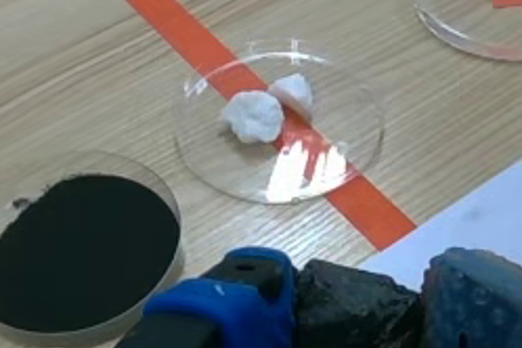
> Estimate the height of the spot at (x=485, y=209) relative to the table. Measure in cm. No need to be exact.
About 0 centimetres.
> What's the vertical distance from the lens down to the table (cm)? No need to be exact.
About 27 centimetres.
